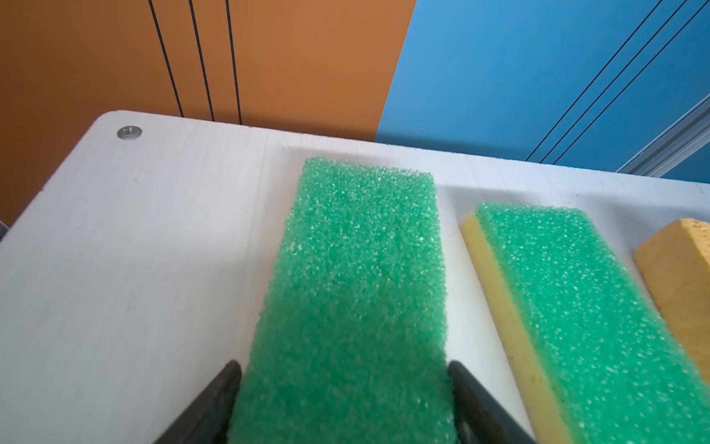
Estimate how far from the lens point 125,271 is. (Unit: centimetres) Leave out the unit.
11.1
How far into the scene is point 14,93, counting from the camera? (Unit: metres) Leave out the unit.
0.307
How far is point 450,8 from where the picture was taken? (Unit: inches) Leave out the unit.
12.8
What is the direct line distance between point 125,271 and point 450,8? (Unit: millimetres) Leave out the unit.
389
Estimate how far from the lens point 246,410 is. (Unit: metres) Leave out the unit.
0.074
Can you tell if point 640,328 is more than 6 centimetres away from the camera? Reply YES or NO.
YES
